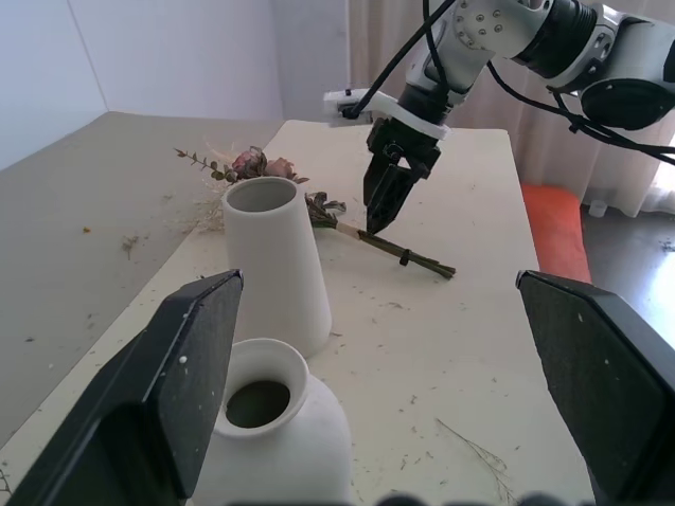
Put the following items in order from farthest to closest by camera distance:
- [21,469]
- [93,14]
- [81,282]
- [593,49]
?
[93,14] → [81,282] → [593,49] → [21,469]

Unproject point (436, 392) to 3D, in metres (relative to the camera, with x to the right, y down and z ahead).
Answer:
(0.074, 0.105, 0.310)

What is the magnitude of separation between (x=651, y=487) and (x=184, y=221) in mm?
506

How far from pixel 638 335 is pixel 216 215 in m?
0.494

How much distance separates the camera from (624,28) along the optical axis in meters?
0.329

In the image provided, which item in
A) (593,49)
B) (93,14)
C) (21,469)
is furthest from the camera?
(93,14)

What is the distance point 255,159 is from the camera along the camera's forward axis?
1.498 feet

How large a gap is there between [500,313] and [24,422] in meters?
0.388

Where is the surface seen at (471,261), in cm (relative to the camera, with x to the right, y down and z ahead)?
(13.8, 1.0, 43.0)

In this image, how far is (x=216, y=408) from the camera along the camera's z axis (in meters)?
0.083

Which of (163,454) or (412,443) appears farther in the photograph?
(412,443)

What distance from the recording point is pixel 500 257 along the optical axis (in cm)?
43.2

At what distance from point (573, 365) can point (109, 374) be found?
3.20 inches

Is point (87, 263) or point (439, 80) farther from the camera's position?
point (87, 263)

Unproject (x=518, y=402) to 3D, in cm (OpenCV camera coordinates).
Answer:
(13.2, 10.9, 29.9)

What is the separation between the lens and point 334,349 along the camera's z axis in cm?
34.7

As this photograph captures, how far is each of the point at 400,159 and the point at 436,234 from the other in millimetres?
110

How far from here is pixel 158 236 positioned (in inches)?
19.05

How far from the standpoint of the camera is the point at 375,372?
32.8cm

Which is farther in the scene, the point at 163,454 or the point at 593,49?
the point at 593,49

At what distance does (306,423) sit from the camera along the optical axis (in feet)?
0.550

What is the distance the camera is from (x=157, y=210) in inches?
20.86

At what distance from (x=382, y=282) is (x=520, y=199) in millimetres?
241
